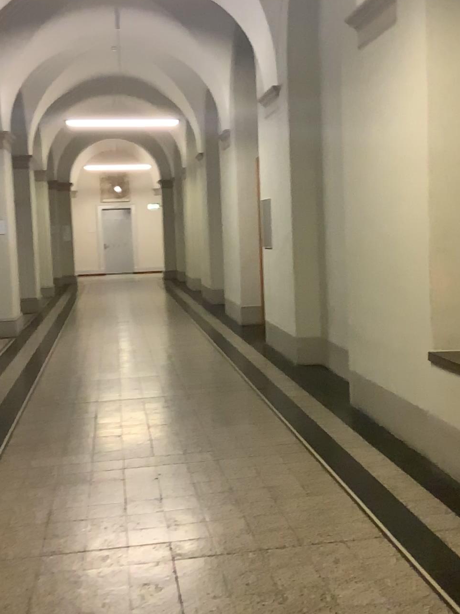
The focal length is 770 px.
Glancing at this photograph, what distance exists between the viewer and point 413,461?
186 inches

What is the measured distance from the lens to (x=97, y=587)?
3.25m

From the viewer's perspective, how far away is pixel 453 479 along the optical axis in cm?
433

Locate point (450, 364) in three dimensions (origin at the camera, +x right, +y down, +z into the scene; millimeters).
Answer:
(1256, 327, 4368)

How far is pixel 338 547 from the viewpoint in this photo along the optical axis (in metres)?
3.55

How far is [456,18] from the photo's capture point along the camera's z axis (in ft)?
14.6

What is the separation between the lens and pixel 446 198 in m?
4.65

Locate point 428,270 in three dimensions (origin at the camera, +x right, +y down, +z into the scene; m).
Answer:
(1.24, -0.23, 4.75)

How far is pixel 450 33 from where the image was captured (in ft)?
14.7

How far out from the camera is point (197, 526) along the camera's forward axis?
3.86 meters

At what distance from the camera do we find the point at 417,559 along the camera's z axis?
11.2 feet
